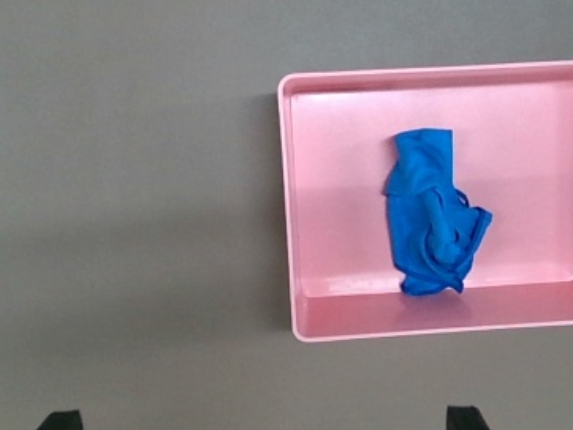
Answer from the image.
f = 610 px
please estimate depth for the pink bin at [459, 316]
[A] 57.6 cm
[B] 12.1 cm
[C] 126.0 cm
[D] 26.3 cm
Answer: A
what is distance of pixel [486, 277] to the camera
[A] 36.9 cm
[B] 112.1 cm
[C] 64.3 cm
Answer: C
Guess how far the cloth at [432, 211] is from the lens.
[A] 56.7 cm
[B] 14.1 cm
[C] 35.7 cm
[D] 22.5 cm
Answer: A
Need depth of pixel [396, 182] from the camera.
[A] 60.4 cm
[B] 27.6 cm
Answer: A
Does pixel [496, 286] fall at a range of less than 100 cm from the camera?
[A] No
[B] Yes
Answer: B
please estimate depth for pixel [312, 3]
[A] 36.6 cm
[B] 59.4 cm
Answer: B
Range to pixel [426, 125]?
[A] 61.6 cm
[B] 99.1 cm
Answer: A
